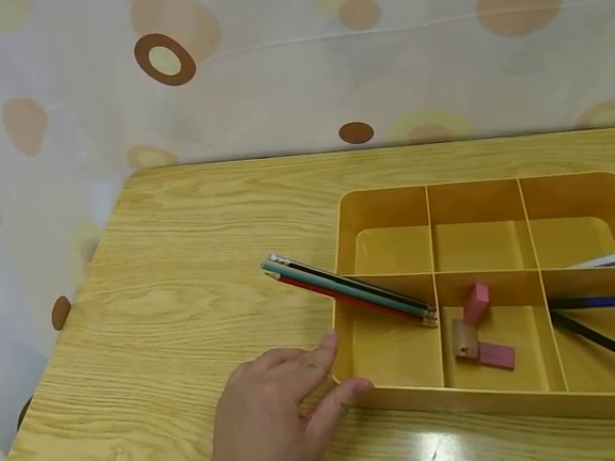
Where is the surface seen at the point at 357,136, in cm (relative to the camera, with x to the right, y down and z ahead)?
(6.4, -13.4, 67.2)

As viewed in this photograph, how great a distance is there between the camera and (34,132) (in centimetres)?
57.1

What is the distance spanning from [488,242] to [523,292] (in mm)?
72

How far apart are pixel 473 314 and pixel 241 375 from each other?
20.8cm

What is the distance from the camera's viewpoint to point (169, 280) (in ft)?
2.081

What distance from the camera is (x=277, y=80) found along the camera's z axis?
1.975 feet

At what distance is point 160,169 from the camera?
761 millimetres

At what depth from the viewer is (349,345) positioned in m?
0.532

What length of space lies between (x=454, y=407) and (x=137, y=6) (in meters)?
0.522

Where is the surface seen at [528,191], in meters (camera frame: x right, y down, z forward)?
(0.204, -0.041, 0.500)

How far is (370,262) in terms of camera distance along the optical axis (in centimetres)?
58.2

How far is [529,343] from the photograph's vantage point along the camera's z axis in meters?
0.489

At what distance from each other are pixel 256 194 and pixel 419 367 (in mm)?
309

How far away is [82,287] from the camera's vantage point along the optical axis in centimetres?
65.9

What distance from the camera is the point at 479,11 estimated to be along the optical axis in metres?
0.498

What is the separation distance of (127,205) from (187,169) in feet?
0.327

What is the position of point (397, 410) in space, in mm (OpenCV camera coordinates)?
(78, 173, 492)
